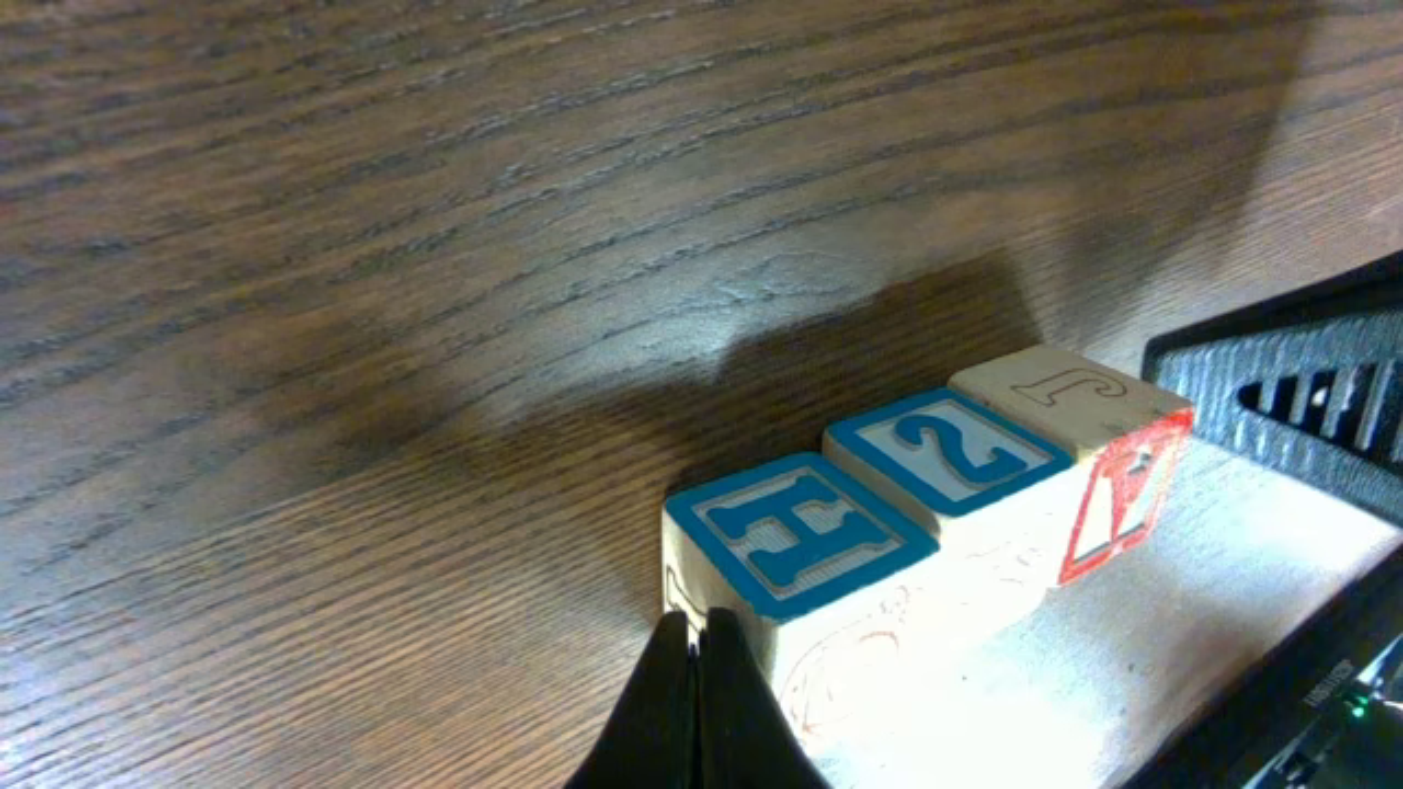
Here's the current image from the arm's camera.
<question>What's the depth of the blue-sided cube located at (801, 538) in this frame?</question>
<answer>Somewhere near 9.9 cm.</answer>
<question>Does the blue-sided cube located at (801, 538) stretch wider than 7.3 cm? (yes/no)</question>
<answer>no</answer>
